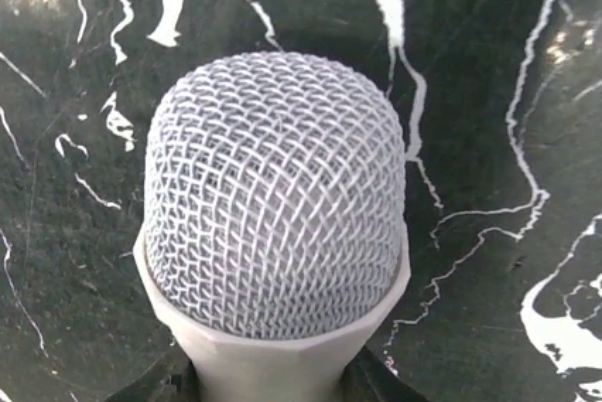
**Tell me how far the end effector's fingertips are from the white microphone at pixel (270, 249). Give it in cm. A rough figure will do.**
7

